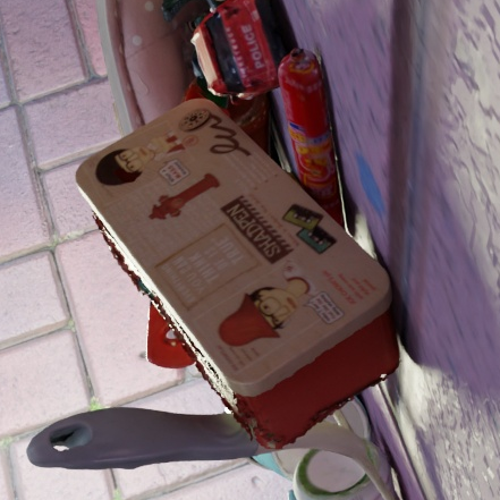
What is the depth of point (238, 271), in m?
0.470
